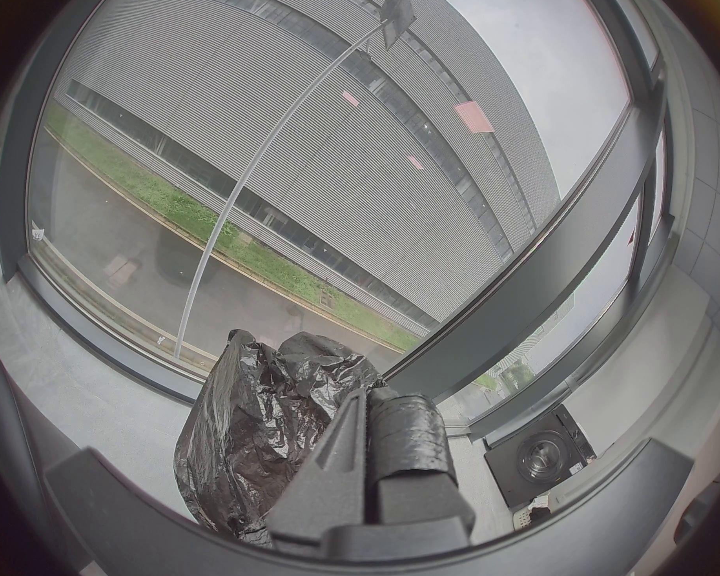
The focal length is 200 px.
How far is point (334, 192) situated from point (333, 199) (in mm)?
16

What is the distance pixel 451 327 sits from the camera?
0.573 m

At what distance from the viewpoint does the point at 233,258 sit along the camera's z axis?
439 mm

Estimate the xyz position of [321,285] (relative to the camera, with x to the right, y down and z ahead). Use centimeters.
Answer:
(-9.3, -0.5, 48.8)

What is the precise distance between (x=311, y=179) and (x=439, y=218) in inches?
12.09

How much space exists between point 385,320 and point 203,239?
0.493 meters

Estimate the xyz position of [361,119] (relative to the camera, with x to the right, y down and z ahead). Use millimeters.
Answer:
(1, -364, 362)

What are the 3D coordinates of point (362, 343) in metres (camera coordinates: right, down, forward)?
(0.007, 0.162, 0.577)

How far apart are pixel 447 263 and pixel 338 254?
0.269 m

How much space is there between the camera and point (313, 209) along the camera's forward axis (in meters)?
0.414

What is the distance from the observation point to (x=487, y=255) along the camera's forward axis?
504 mm

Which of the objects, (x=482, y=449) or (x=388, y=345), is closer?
(x=388, y=345)

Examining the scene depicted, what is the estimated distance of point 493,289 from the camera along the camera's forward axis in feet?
1.685

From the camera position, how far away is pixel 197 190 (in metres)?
0.362

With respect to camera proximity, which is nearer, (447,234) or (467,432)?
(447,234)

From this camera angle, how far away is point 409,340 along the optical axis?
60.8 cm

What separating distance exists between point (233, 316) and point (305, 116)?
0.487 meters

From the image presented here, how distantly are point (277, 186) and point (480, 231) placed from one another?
515mm

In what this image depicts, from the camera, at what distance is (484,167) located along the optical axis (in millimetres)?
439

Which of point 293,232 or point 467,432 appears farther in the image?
point 467,432

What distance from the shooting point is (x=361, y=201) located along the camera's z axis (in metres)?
0.419
